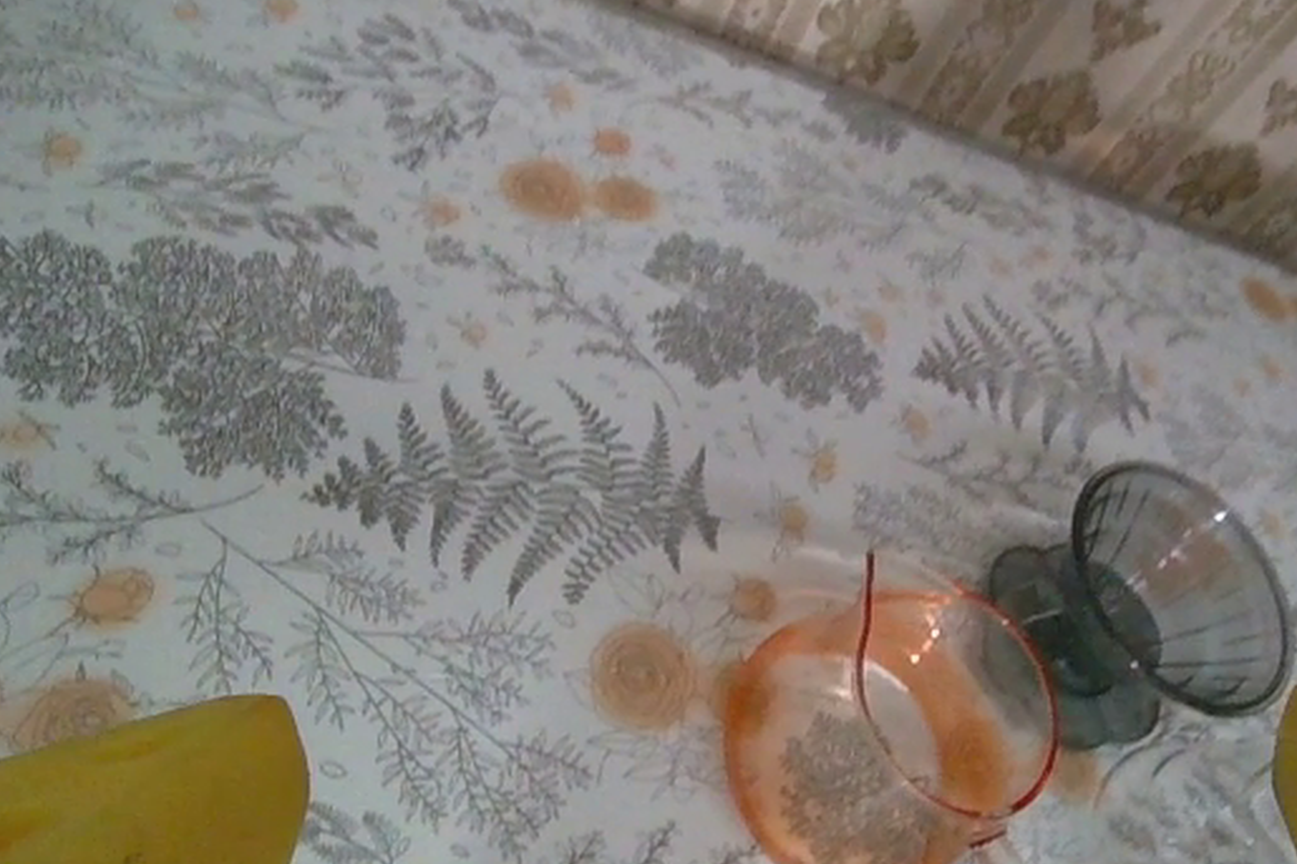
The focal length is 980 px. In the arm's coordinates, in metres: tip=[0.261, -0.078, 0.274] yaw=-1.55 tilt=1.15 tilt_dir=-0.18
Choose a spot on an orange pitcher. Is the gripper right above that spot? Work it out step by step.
Orange pitcher: pixel (915, 714)
Spot straight below the gripper: below the picture
Error right in the picture ≈ 0.170 m
Error up in the picture ≈ 0.102 m
Picture right, in the arm's axes = (cos(yaw), sin(yaw)) = (cos(-1.55), sin(-1.55)) = (0.021, -1.000)
Picture up, in the arm's axes = (-sin(yaw), cos(yaw)) = (1.000, 0.021)
Move = error right × picture right + error up × picture up = 0.170 × (0.021, -1.000) + 0.102 × (1.000, 0.021) = (0.106, -0.168) m
Goal = tip + move = (0.261, -0.078) + (0.106, -0.168) = (0.367, -0.246) m
Length of the move = √(0.106² + (-0.168)²) = 0.199 m
Lined up (within 0.02 m)? 0.199 ≥ 0.02, so no
